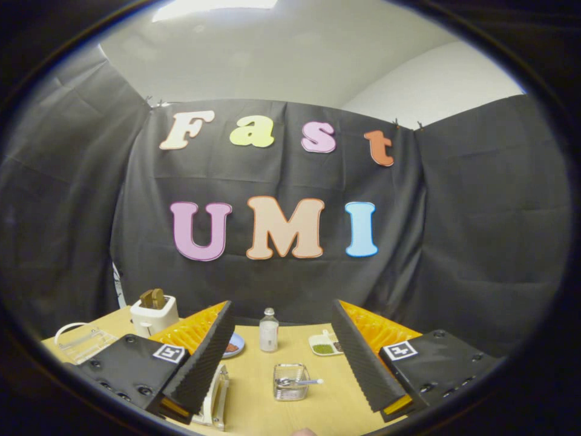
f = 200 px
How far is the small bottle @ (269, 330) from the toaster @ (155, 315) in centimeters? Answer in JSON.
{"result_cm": 35.0}
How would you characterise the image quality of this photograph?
The image is adequately lit but slightly soft, with strong fisheye distortion and dark corners.
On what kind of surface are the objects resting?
The objects are resting on a light wood-coloured table.
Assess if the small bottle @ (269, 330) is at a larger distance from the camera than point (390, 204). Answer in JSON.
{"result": false}
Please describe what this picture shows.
A wide-angle view shows two gripper fingers with orange and black parts in front of a table holding a toaster with bread, a bottle and several small containers, with colourful letters spelling "Fast UMI" on a black cloth behind it.
